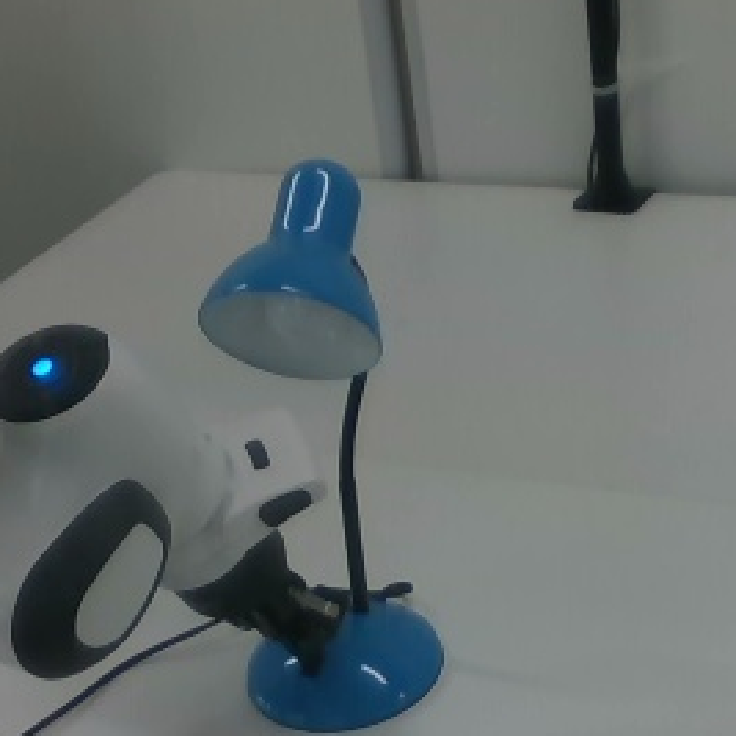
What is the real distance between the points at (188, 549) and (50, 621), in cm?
11.9
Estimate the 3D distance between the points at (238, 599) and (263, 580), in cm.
1.9
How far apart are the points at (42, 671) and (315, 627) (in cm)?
23.1
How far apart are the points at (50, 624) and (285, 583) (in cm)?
21.4
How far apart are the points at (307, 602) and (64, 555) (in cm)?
23.2
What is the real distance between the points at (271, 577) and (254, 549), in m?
0.030
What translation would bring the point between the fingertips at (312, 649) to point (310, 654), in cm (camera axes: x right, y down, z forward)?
-0.1, 0.3, -1.5
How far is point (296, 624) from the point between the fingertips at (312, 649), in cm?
5.2
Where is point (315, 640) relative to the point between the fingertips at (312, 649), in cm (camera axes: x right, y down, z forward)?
0.6, -1.0, -6.8
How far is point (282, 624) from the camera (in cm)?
108.0
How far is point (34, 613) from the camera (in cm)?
84.3
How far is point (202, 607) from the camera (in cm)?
102.0
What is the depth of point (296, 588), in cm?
104.7
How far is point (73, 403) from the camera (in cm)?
83.9
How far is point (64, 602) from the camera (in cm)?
84.6
